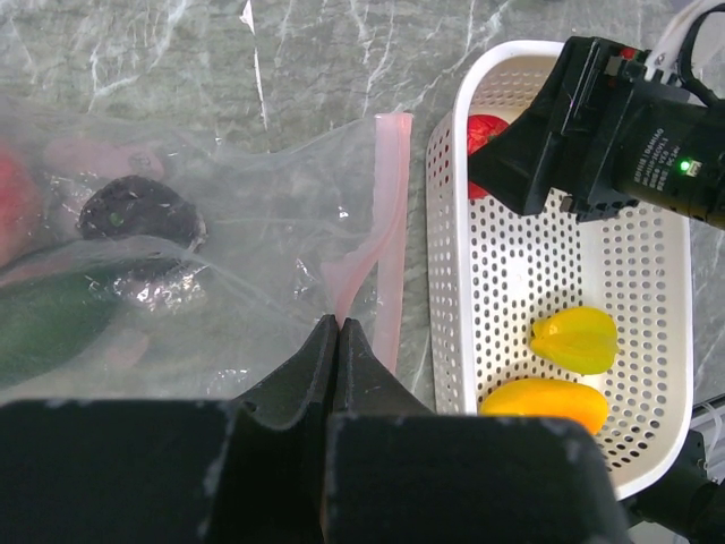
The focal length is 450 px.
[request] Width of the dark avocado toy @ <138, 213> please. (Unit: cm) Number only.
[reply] 3.9
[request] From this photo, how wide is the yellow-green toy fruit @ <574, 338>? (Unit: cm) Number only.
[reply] 8.1
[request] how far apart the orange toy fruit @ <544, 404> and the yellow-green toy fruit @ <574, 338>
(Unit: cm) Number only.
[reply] 6.5
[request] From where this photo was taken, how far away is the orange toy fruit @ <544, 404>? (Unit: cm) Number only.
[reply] 37.1
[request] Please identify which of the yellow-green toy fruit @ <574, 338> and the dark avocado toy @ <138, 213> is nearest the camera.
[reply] dark avocado toy
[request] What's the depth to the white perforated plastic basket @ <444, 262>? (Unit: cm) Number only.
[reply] 33.4
